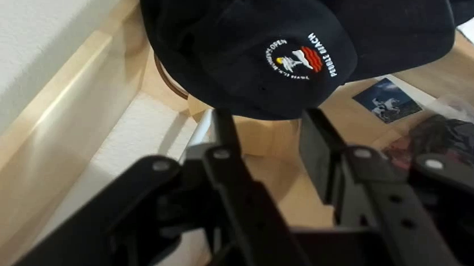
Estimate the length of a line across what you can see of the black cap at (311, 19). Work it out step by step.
True size ≈ 24.5 cm
Edge pixels: (148, 38), (448, 5)
Apparent size = √((448 − 148)² + (38 − 5)²) = 302 px
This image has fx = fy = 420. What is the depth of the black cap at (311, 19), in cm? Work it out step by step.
Distance = focal length × true size / apparent size = 420 × 24.5 / 302 = 34.1 cm
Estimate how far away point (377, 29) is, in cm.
32.4
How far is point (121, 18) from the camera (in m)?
0.385
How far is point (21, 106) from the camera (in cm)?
59.6
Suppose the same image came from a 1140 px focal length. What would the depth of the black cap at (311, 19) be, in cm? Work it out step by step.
Distance = focal length × true size / apparent size = 1140 × 24.5 / 302 = 92.5 cm
